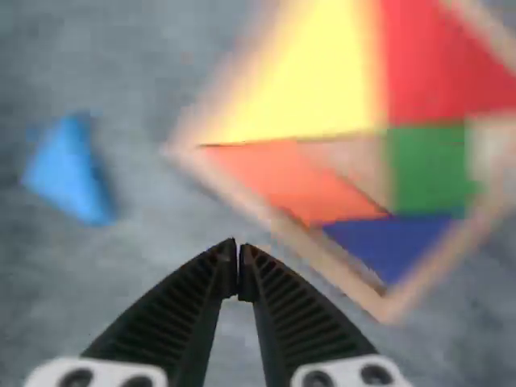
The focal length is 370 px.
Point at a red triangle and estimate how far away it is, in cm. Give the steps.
Position in the image: (435, 57)
Endpoints: (387, 62), (491, 54)
Size in pixels = sqrt((491 - 387)**2 + (62 - 54)**2) = 104 px
Physical size ~ 4.0 cm
Distance = focal length * physical size / size in pixels = 370 * 4.0 / 104 = 14.2 cm
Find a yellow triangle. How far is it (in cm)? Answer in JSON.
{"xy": [314, 89], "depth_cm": 14.5}
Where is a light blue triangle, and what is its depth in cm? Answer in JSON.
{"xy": [64, 170], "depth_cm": 15.4}
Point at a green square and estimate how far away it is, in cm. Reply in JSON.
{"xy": [427, 165], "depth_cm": 15.4}
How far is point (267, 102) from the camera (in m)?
0.146
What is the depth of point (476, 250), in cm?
17.0
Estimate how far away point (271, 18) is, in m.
0.148
